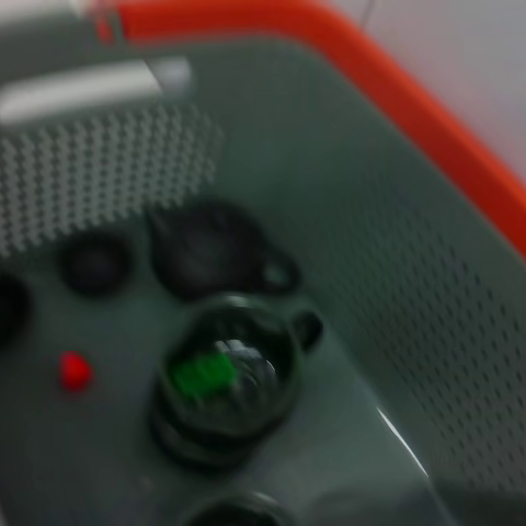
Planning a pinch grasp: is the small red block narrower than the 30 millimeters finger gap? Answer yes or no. Yes.
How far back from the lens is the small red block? ~398 millimeters.
